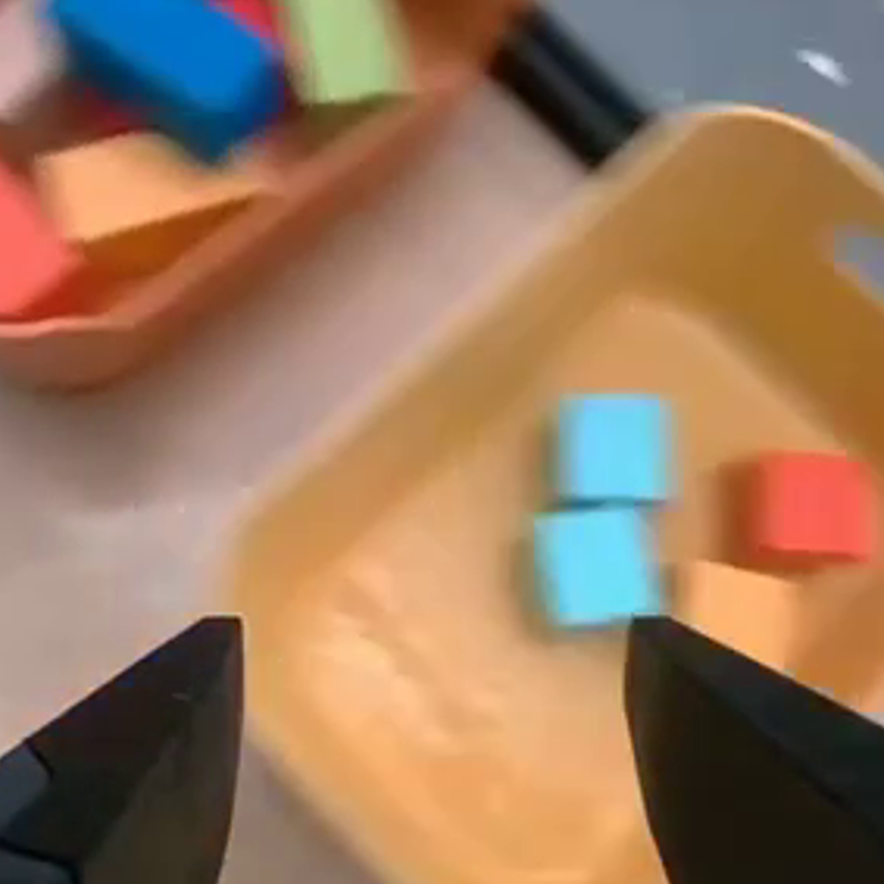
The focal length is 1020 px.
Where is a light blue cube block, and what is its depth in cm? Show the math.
Pixel: (616, 426)
Opposite edges: (557, 448), (673, 448)
Size in pixels = 673 - 557 = 116 px
True size: about 3.2 cm
Distance = focal length * true size / size in pixels = 1020 * 3.2 / 116 = 28.1 cm
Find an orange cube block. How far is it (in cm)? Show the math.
Pixel: (804, 491)
Opposite edges: (735, 512), (876, 512)
Size in pixels = 876 - 735 = 141 px
True size: about 3.7 cm
Distance = focal length * true size / size in pixels = 1020 * 3.7 / 141 = 26.8 cm
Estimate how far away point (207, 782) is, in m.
0.089
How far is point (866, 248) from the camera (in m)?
0.275
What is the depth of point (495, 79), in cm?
34.4
